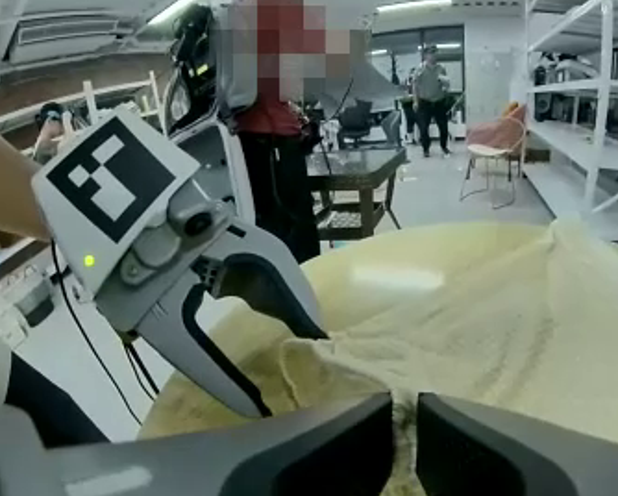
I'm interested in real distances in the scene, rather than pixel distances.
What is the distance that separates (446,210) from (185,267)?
239.9 cm

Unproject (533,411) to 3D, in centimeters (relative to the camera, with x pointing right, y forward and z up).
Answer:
(13.9, 12.4, -11.1)

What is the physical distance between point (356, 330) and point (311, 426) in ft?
0.59

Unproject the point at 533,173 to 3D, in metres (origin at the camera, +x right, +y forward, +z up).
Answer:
(2.269, 2.205, 0.841)

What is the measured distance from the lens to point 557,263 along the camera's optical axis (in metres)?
0.22

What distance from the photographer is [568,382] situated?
125 millimetres

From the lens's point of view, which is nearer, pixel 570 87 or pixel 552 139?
pixel 570 87

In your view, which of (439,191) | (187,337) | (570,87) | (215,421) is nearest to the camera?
(187,337)

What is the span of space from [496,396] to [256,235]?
8.22 inches

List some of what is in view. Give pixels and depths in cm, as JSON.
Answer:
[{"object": "pants", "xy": [596, 334], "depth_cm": 14.0}]

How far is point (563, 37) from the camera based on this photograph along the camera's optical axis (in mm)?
1184

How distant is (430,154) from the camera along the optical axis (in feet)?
13.22

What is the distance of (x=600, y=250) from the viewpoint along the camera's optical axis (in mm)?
207

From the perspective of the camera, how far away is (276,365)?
0.805ft

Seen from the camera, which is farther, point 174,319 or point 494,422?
point 174,319

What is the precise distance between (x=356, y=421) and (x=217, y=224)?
6.00 inches

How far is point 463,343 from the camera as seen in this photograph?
0.636ft

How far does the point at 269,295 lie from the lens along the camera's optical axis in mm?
222
